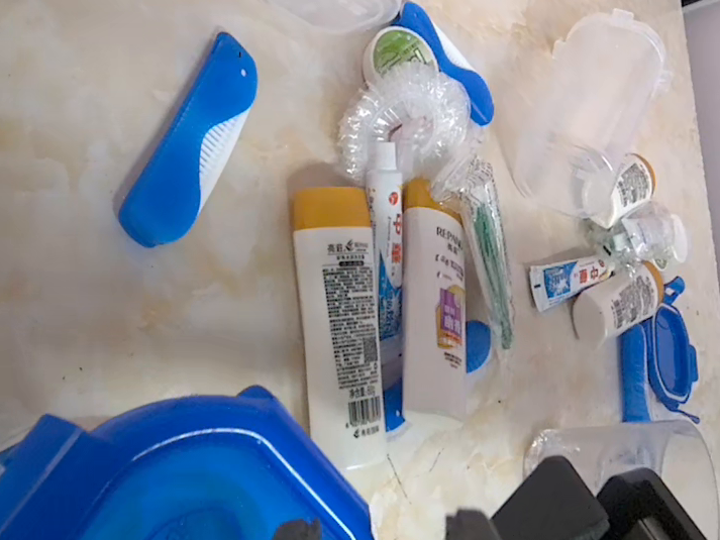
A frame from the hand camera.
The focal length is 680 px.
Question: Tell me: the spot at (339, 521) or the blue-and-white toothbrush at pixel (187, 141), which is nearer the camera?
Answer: the spot at (339, 521)

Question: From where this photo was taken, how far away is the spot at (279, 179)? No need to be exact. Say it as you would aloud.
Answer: thirty-two centimetres

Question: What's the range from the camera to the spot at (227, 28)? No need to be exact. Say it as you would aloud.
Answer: thirty-one centimetres

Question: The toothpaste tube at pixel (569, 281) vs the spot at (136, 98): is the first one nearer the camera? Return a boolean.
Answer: false

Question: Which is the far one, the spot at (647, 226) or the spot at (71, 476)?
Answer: the spot at (647, 226)

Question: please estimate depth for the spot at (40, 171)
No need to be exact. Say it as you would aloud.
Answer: twenty-four centimetres

